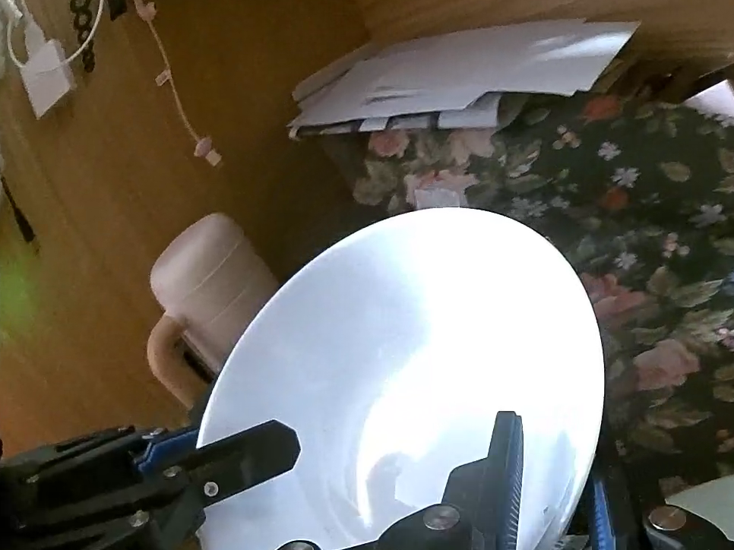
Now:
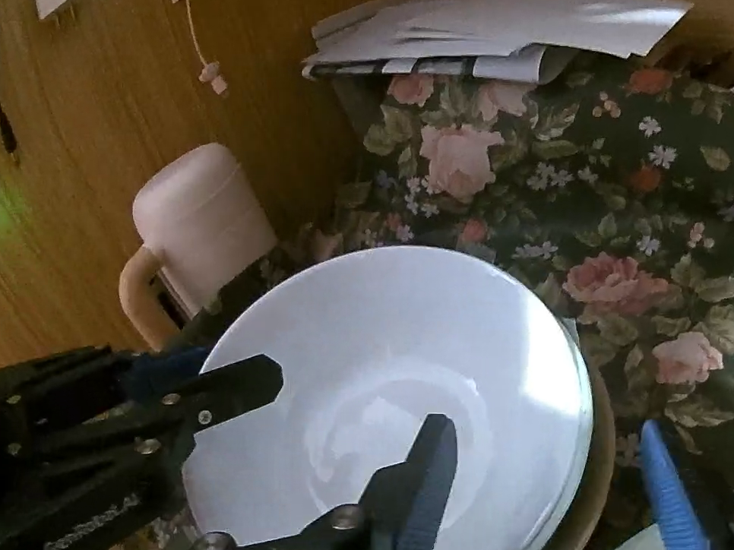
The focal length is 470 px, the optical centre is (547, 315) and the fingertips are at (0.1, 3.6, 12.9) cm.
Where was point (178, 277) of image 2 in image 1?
[200, 338]
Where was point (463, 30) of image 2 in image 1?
[426, 85]
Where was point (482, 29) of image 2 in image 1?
[442, 82]
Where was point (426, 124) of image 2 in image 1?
[408, 173]
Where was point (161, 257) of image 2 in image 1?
[182, 323]
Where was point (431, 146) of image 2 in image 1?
[414, 194]
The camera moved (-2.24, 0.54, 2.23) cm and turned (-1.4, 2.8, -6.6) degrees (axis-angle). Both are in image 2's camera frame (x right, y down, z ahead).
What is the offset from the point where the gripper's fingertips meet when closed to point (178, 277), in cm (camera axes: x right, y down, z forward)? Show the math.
In image 1: (200, 338)
Lens distortion: too large to triangulate
Depth ≈ 22.4 cm
Right of the camera ≈ -22.8 cm
Down from the camera ≈ -2.3 cm
From the fingertips = (right, down, depth) - fingertips = (-22.8, -2.3, 22.4) - (0.1, 3.6, 12.9) = (-22.9, -5.9, 9.5) cm
If I closed now, would that point be between the fingertips? no
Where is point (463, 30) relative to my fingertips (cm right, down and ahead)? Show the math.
In image 1: (426, 85)
Lens distortion: noticeable, but triangulation still works here
Without the rotation = (426, 85) rotated by (1.4, -2.8, 6.6) degrees = (428, 53)
Parallax in x = 428 - 463 = -35 px
Pixels from centre = 428 - 547 = -119 px
Depth = (focal length × move right - pixels from centre × move ahead) / parallax = (470 × (-2.24) - (-119) × 2.23) / (-35) = (-1052.8 - (-265.37)) / (-35) = -787.43 / (-35) = 22.5 cm
Right of the camera ≈ -4.6 cm
Down from the camera ≈ -15.9 cm
From the fingertips = (right, down, depth) - fingertips = (-4.6, -15.9, 22.5) - (0.1, 3.6, 12.9) = (-4.7, -19.5, 9.6) cm
If I closed now, would that point be between the fingertips? no
